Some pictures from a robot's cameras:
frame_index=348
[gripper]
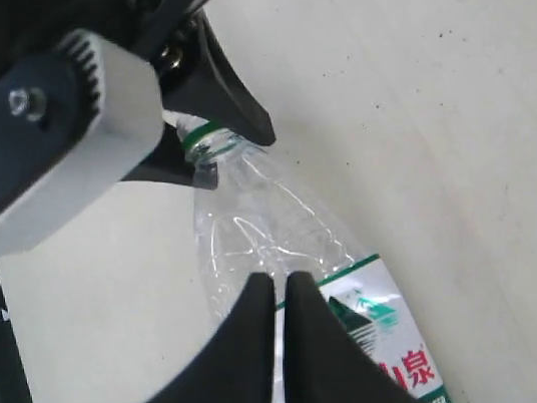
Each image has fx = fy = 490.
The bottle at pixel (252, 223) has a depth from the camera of 0.255 m.
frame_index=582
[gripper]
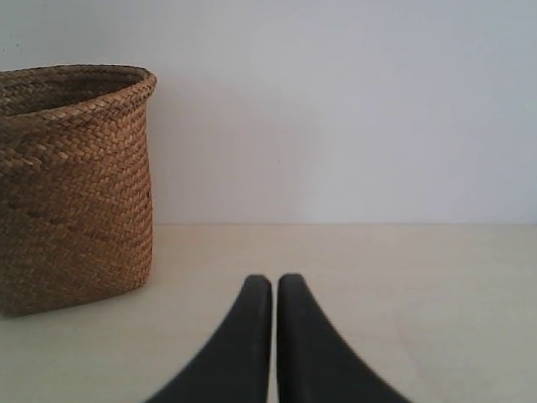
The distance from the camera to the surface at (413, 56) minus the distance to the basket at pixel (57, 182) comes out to 0.124 m.
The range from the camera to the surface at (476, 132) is 0.652 m.
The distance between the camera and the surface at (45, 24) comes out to 0.609 m.
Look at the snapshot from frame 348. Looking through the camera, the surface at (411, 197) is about 0.215 m away.
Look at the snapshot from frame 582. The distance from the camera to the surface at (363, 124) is 0.653 m.
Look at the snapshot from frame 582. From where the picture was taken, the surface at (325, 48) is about 0.606 m away.
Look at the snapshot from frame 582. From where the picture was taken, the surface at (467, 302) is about 0.571 m away.
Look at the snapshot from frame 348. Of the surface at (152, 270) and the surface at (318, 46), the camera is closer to the surface at (318, 46).
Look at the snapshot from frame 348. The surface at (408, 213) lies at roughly 0.216 m from the camera.
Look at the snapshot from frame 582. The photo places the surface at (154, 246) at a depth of 0.703 m.
